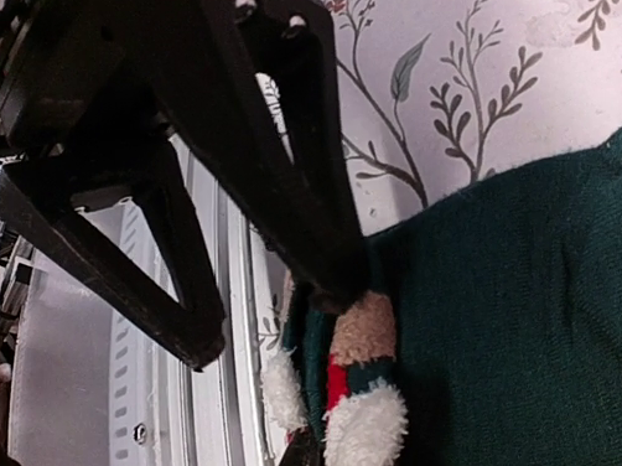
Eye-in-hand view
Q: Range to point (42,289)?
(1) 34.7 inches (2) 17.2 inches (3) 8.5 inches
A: 2
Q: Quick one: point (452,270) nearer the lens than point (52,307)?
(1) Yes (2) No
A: 1
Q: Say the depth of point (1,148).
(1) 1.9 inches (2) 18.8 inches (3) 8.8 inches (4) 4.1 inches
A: 4
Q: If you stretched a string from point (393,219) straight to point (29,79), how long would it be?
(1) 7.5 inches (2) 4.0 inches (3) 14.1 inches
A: 2
